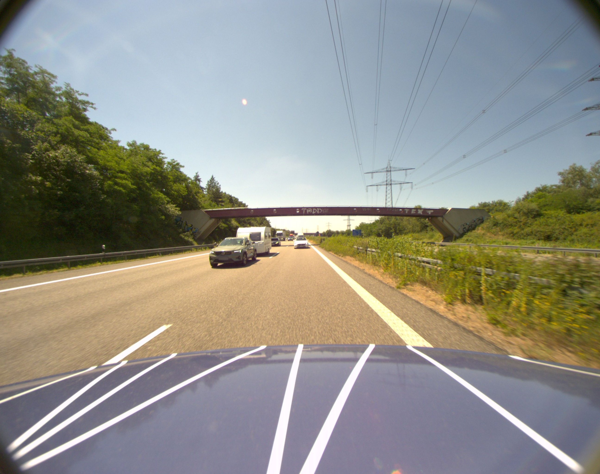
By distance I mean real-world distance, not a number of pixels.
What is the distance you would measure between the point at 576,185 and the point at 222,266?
70.7m

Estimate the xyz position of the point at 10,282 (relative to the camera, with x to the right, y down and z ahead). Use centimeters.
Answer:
(-1285, 190, 930)

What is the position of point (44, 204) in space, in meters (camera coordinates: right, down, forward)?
(-18.38, -2.46, 15.09)

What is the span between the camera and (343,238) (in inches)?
842

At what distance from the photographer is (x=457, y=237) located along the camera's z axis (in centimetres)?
3678

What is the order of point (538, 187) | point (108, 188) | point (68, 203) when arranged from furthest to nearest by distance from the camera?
point (538, 187) > point (108, 188) > point (68, 203)

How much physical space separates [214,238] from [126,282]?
37419 millimetres

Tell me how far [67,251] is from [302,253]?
1853 cm

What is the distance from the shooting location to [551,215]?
103ft

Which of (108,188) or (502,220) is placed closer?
(108,188)

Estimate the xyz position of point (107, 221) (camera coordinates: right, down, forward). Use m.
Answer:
(-19.24, -1.74, 20.92)

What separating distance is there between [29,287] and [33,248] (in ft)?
32.3

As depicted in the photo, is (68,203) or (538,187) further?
(538,187)

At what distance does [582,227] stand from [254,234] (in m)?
38.8

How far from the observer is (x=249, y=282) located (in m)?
7.80

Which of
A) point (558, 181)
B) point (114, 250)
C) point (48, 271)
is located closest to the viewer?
point (48, 271)

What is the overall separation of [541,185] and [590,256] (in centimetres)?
5243

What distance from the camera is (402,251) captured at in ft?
27.5

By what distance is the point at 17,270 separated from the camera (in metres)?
11.8

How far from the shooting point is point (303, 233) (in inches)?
2600

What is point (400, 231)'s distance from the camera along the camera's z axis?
66.2m

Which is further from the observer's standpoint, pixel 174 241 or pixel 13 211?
pixel 174 241

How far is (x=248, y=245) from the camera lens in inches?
491
